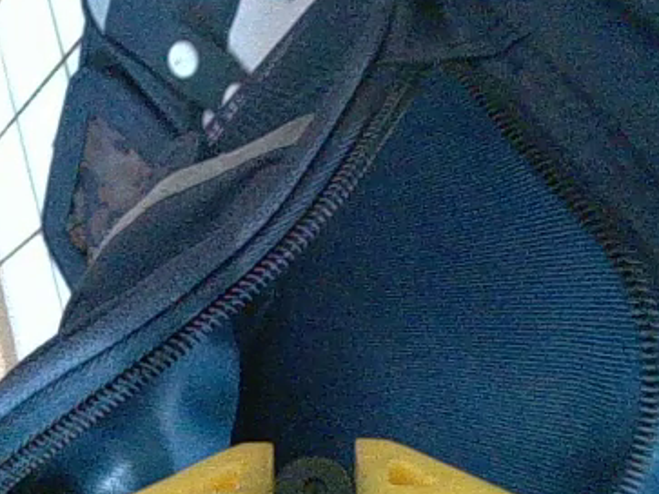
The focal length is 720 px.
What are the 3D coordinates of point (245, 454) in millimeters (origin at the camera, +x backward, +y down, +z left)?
(-87, 25, 10)

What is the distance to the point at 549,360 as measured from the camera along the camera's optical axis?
0.586 ft

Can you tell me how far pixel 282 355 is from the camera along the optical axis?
25.3 cm

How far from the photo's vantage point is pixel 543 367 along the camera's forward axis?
180 mm

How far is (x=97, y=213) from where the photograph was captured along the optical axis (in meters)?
0.366

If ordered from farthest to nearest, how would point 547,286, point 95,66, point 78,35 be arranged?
point 78,35, point 95,66, point 547,286

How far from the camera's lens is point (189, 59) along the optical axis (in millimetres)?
297

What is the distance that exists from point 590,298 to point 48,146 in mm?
488

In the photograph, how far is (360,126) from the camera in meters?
0.118

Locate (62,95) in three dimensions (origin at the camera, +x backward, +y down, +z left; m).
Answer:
(-0.530, -0.115, 0.203)

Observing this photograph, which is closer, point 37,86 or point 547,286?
point 547,286

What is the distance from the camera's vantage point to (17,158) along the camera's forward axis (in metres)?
0.595

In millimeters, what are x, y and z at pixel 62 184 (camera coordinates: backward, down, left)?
(-389, -35, 148)

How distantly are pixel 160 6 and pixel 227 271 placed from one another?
0.763 feet

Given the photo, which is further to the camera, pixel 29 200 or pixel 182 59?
pixel 29 200

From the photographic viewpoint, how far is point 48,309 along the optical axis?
1.925 feet

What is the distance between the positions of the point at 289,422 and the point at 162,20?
179mm

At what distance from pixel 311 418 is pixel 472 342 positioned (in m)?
0.073

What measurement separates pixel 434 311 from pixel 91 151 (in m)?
0.230

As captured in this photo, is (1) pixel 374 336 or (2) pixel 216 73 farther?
(2) pixel 216 73

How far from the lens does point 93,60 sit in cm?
35.3

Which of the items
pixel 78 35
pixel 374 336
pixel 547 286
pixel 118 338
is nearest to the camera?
pixel 118 338
